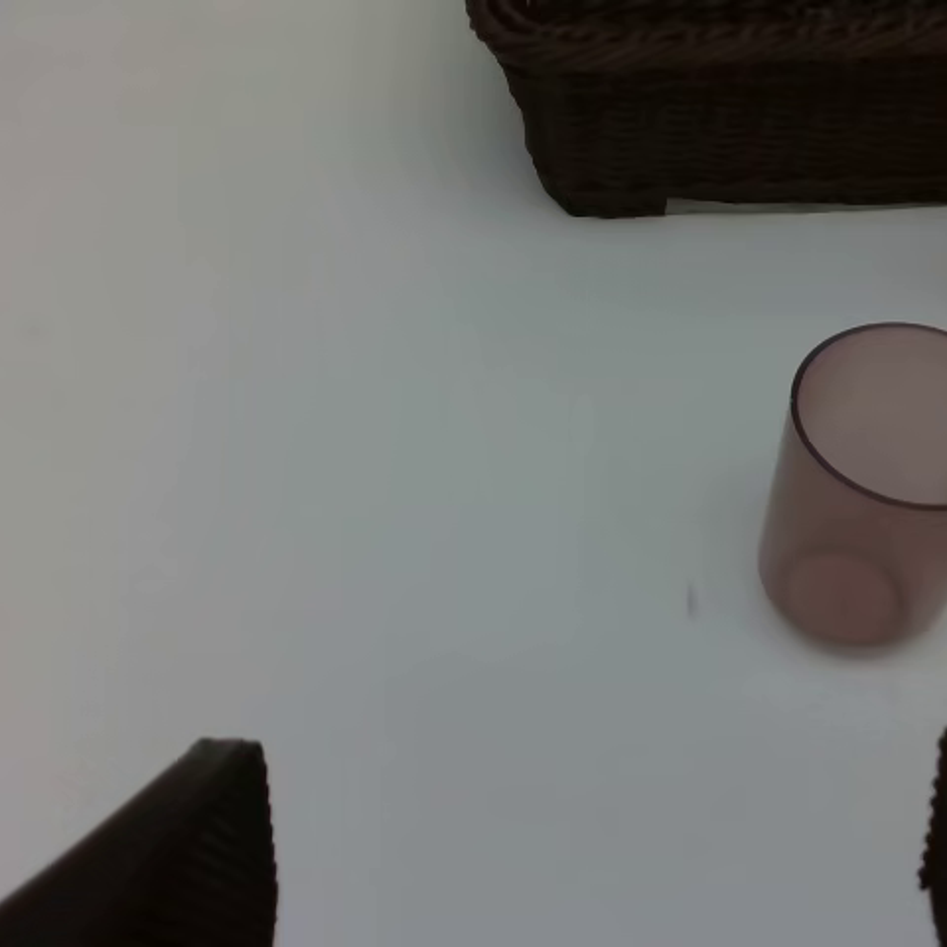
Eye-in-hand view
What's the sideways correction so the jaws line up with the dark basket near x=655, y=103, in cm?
Around 3cm to the right.
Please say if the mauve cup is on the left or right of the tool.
Pretty sure it's right.
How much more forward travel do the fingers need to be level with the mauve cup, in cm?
25cm ahead.
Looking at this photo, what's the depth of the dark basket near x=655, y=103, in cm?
I'd say 47cm.
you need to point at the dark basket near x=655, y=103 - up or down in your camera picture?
Needs to go up.
